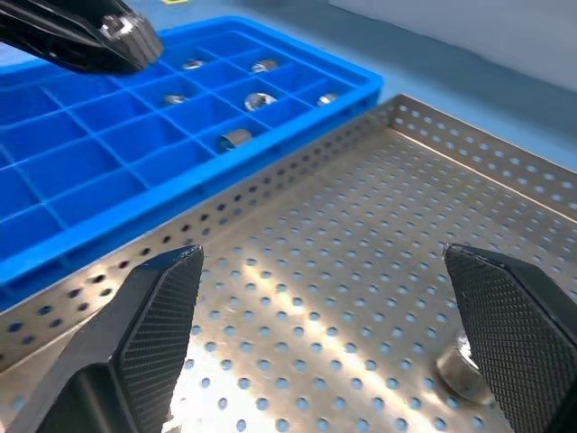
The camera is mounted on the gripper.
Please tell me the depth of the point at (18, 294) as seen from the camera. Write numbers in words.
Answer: eight inches
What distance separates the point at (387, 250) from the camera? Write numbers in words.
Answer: twelve inches
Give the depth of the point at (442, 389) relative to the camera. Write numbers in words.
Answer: nine inches
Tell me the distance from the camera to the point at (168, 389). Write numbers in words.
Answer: three inches
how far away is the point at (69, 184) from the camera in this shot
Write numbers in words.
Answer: twelve inches
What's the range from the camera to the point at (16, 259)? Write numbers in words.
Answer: eight inches
